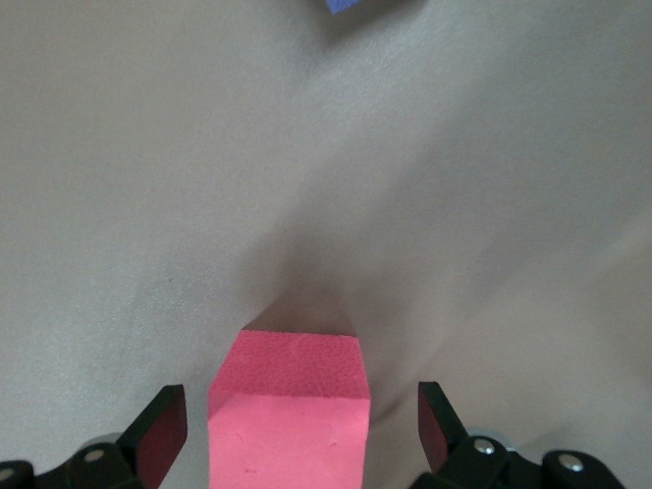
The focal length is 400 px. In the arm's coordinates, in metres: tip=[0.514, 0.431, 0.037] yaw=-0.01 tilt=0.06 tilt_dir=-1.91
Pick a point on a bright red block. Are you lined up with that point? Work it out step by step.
Bright red block: at (287, 409)
Going straight down, the gripper lands at: (302, 389)
Error right in the image ≈ -0.003 m
Error up in the image ≈ 0.007 m, after correcting for the viewing angle (in raw pixels, the point is below the landing spot)
Image right, in the arm's axes = (cos(yaw), sin(yaw)) = (cos(-0.01), sin(-0.01)) = (1.000, -0.010)
Image up, in the arm's axes = (-sin(yaw), cos(yaw)) = (0.010, 1.000)
Move = error right × image right + error up × image up = -0.003 × (1.000, -0.010) + 0.007 × (0.010, 1.000) = (-0.003, 0.007) m
Goal = tip + move = (0.514, 0.431) + (-0.003, 0.007) = (0.511, 0.438) m
Length of the move = √((-0.003)² + 0.007²) = 0.008 m
Lined up (within 0.02 m)? 0.008 < 0.02, so yes
